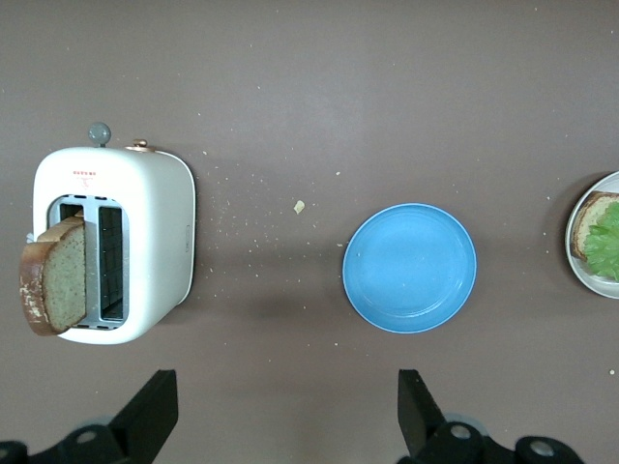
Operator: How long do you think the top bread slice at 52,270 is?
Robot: About 10.5 centimeters
